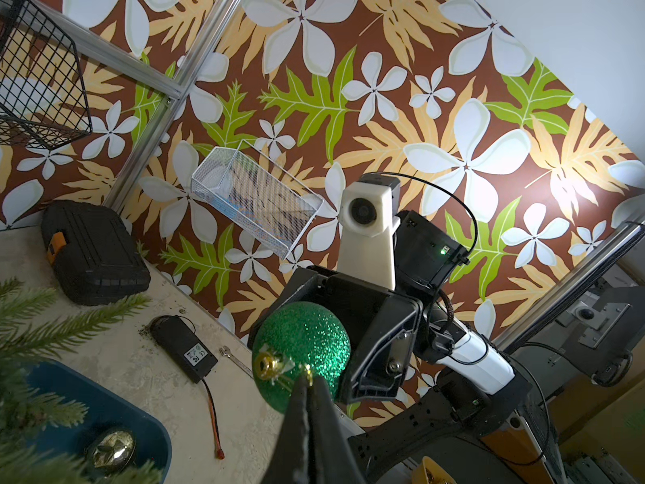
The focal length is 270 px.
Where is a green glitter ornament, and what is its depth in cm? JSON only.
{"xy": [301, 336], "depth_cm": 13.7}
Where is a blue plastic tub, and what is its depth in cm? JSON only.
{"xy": [110, 412], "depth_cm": 38.5}
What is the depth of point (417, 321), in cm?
19.6
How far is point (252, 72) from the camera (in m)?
0.67
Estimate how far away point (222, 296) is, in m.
0.80
